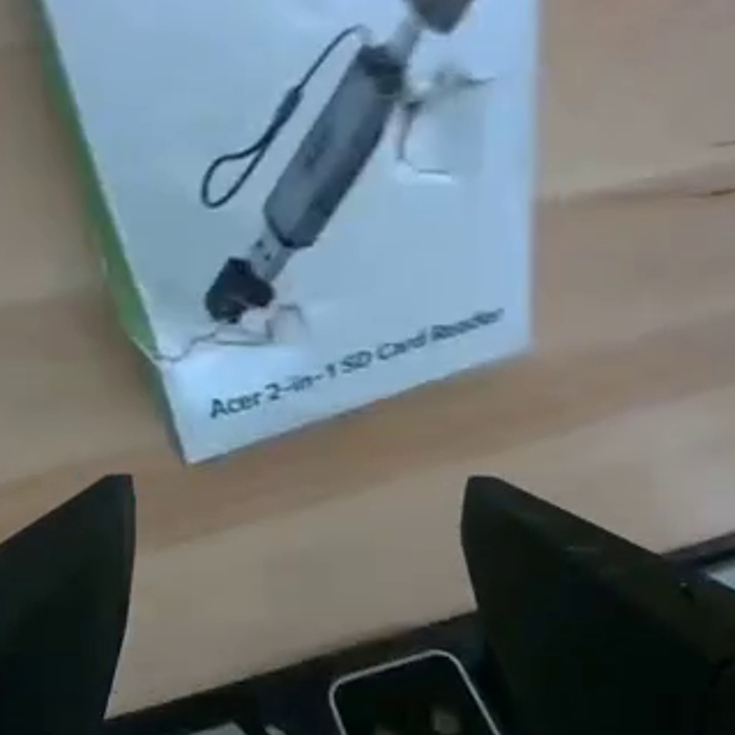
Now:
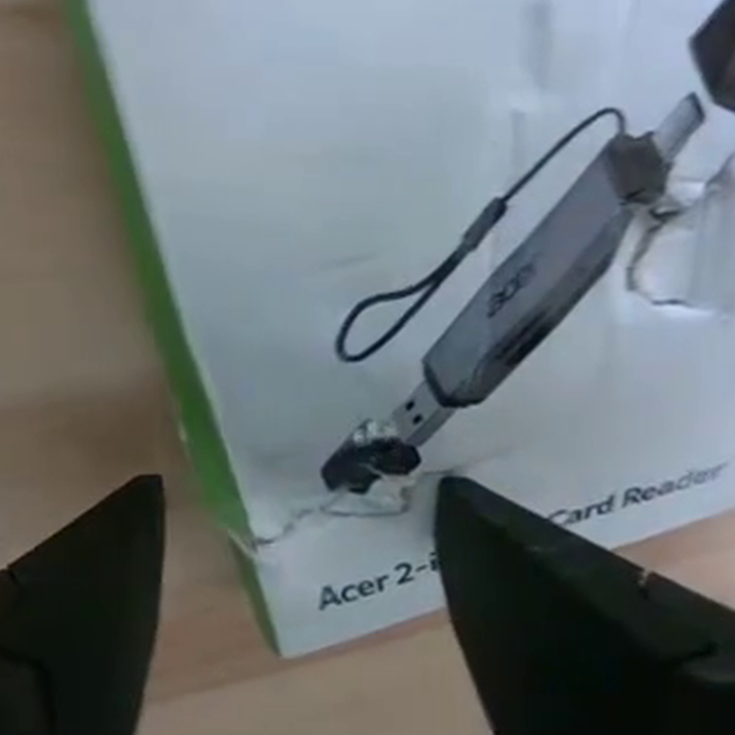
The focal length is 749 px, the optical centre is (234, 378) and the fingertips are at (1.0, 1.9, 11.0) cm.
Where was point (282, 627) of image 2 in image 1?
[184, 433]
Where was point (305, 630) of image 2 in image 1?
[202, 436]
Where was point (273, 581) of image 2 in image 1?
[175, 391]
